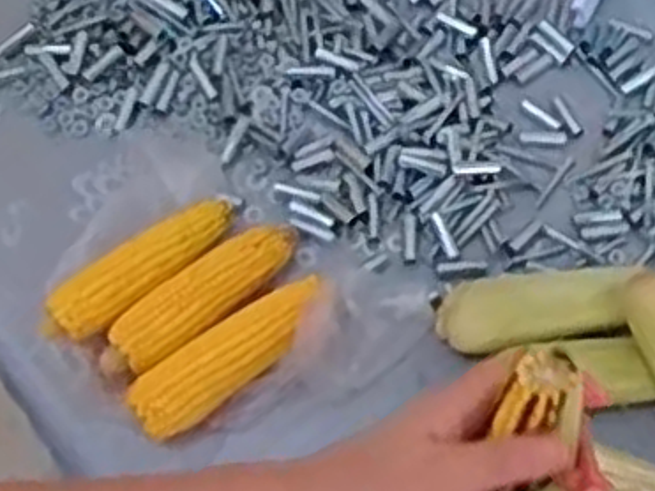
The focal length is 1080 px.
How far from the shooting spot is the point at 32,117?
0.896 metres

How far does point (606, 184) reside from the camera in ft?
2.833

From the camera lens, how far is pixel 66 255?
803 mm

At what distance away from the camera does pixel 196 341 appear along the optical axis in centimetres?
76.2

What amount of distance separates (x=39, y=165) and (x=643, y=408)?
507 millimetres

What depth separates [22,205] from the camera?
86.6 cm

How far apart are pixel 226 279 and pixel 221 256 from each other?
0.78 inches

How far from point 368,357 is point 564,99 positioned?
29.6 centimetres

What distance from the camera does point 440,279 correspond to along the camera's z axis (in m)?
0.828

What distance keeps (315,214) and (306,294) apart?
10.0cm

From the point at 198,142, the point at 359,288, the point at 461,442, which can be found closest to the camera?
the point at 461,442

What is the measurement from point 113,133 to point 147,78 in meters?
0.055

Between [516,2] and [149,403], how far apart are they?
0.490 metres

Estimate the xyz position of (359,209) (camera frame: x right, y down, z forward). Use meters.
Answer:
(0.025, -0.028, 0.847)

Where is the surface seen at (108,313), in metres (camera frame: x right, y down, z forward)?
(-0.155, 0.048, 0.771)

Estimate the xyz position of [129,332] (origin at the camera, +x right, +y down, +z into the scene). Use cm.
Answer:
(-13.9, 6.2, 76.8)

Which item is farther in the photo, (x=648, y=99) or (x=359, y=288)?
(x=648, y=99)

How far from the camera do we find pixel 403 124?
0.880 m

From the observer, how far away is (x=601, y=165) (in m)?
0.871

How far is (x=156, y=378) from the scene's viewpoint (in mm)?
745

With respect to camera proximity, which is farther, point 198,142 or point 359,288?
point 198,142

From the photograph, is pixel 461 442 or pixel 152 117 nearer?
pixel 461 442

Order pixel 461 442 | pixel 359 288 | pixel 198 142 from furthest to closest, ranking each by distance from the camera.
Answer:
pixel 198 142 → pixel 359 288 → pixel 461 442
